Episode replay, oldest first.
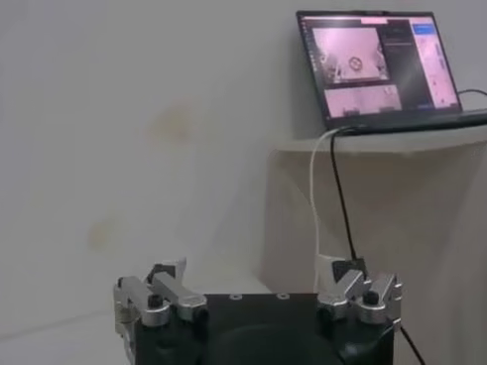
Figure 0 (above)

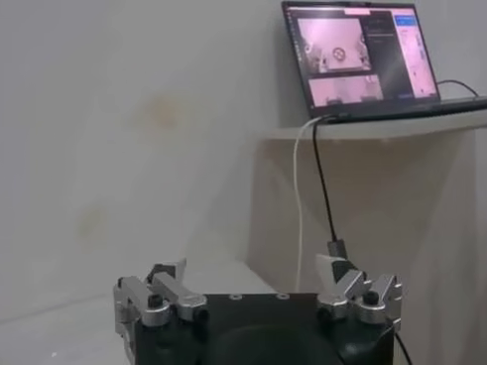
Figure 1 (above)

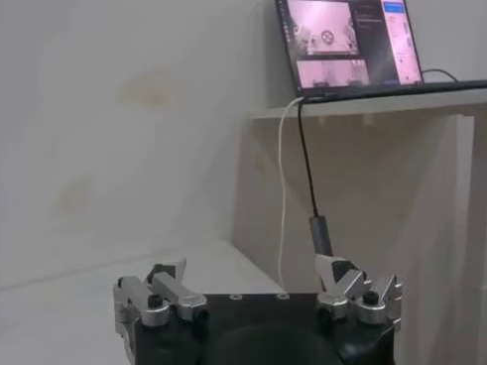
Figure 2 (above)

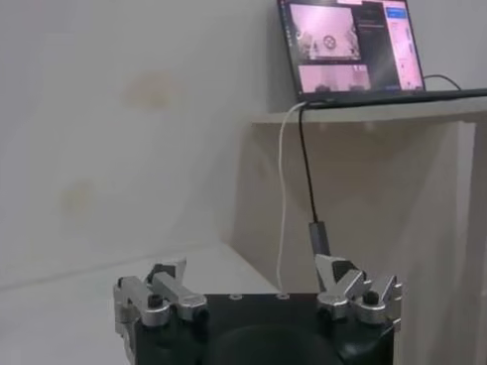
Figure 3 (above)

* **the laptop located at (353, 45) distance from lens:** 27.9 inches
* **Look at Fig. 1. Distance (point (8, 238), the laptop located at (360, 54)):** 29.8 inches
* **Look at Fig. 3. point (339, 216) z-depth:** 32.2 inches
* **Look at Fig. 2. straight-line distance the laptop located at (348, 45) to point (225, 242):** 19.4 inches
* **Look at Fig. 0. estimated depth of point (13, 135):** 20.2 inches
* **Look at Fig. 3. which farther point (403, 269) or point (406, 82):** Point (403, 269)
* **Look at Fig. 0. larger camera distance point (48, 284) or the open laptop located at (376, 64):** The open laptop located at (376, 64)
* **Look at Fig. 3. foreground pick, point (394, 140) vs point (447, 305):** Point (394, 140)
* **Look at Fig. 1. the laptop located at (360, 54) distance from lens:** 27.5 inches
